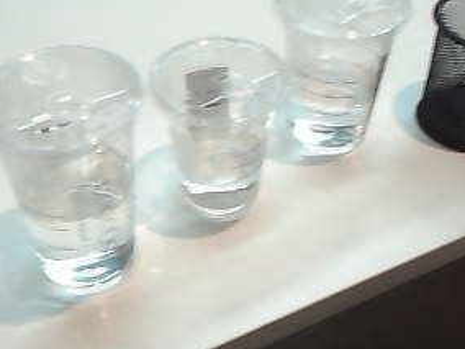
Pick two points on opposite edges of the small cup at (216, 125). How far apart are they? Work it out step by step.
Physical size ≈ 12.8 cm
Endpoints: (216, 38), (216, 218)
Size in the image = 218 - 38 = 180 px
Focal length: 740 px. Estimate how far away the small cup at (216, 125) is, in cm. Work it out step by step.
Depth = focal length · physical size / size in the image = 740 · 12.8 / 180 = 52.6 cm
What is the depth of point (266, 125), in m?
0.477
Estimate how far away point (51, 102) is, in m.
0.422
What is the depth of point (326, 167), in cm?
57.8
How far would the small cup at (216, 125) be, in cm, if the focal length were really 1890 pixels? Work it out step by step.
Depth = focal length · physical size / size in the image = 1890 · 12.8 / 180 = 134.4 cm
